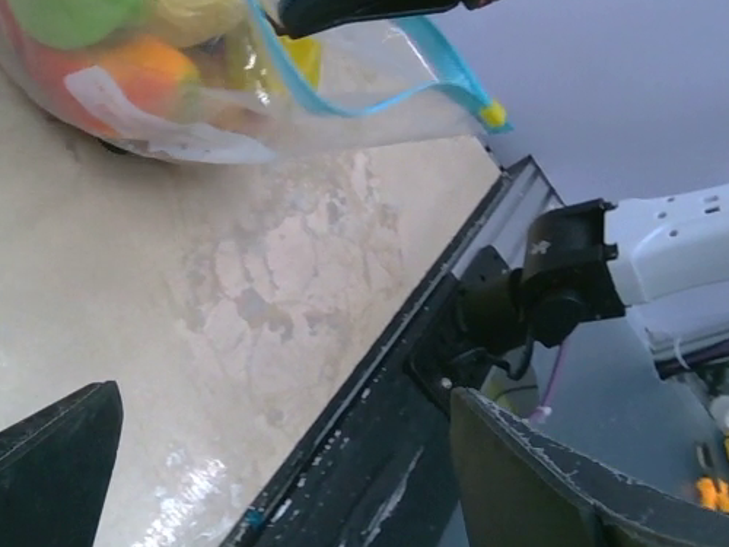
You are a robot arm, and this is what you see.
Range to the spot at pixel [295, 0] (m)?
roughly 0.267 meters
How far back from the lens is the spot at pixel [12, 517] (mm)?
roughly 89 millimeters
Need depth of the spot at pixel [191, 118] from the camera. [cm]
roughly 31.8 centimeters
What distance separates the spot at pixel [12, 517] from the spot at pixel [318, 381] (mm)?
roughly 353 millimeters
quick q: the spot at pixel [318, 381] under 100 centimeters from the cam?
yes
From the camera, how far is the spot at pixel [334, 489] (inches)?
roughly 16.0 inches
